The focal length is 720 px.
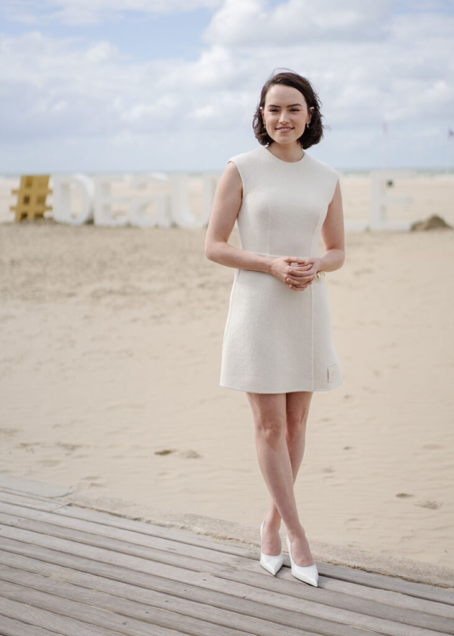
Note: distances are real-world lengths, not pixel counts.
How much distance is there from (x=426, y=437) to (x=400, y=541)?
66.4 inches

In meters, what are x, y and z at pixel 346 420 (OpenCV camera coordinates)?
(0.91, 0.78, 5.52)

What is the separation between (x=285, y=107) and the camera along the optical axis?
2.56 metres

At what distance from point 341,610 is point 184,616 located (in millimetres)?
521

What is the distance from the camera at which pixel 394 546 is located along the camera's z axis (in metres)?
3.48

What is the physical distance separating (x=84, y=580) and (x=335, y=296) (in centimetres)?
776

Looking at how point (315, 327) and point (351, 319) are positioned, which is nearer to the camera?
point (315, 327)

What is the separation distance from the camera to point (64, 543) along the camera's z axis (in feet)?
9.39

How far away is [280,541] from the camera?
9.05ft

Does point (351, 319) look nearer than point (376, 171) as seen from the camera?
Yes

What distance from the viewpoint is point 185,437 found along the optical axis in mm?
5250

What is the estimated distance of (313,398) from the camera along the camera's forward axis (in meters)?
6.03

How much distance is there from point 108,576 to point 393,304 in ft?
24.2

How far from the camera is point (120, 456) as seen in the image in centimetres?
486

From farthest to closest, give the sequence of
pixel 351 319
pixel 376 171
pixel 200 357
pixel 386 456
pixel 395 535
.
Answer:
pixel 376 171, pixel 351 319, pixel 200 357, pixel 386 456, pixel 395 535

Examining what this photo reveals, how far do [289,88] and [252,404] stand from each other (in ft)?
3.78

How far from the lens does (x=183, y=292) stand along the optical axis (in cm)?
1041

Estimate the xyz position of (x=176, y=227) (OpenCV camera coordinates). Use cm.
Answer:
(-124, -222, 1762)

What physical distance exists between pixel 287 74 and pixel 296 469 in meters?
1.49

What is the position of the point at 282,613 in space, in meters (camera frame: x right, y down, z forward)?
(0.18, 0.97, 2.38)

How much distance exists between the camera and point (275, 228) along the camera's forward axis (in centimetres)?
260

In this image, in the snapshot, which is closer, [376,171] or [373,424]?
[373,424]

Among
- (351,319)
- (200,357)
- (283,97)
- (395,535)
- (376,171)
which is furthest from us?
(376,171)
